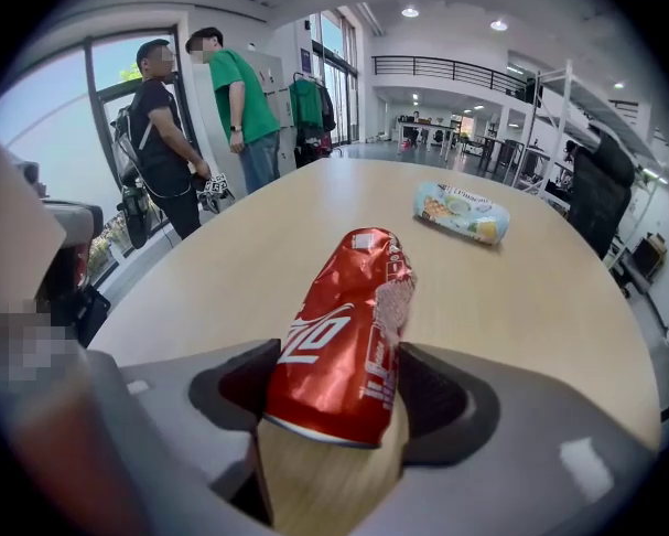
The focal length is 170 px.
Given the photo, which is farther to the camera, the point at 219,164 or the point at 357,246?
the point at 219,164

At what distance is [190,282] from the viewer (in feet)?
0.58

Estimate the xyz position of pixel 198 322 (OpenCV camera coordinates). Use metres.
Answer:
(-0.135, 0.055, 0.137)

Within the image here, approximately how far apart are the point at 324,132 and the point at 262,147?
2112 mm

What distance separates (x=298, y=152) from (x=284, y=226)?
110.40 inches

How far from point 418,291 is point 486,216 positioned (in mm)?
148

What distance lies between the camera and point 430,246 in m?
0.18

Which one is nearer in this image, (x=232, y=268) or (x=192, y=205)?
(x=232, y=268)

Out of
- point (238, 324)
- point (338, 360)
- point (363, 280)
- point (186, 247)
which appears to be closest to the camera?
point (338, 360)

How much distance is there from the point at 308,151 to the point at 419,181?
8.849ft

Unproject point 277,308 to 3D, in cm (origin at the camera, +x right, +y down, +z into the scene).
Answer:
(-5.2, 3.6, 14.4)

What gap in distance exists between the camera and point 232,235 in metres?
0.25

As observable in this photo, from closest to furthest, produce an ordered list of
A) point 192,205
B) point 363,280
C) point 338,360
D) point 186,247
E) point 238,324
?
point 338,360 → point 363,280 → point 238,324 → point 186,247 → point 192,205

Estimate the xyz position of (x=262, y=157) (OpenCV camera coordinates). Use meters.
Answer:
(-0.452, -0.688, 0.879)

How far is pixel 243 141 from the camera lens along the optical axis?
76.3 centimetres

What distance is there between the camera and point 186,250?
9.16 inches

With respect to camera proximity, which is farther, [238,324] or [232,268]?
[232,268]

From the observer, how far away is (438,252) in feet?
0.57

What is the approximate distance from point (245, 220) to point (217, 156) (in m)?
1.77

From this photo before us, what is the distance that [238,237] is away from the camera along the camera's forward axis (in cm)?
23.8

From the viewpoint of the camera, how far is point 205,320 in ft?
0.45

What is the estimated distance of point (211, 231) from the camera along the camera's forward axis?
270 millimetres

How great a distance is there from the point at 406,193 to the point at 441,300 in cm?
25.7
